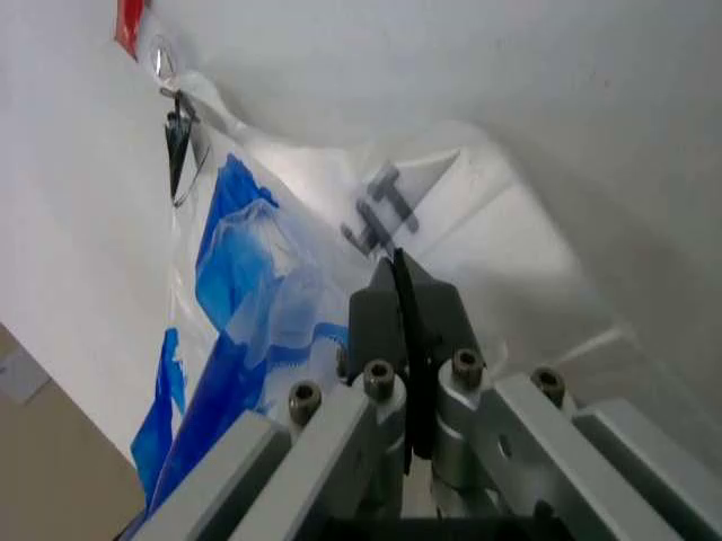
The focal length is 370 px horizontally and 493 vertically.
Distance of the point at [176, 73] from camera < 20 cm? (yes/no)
No.

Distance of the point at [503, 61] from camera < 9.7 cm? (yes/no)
No.

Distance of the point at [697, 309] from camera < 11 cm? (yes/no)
No.

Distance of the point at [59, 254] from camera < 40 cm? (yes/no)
No.

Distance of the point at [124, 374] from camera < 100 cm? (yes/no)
Yes.

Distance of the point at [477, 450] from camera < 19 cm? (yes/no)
Yes.

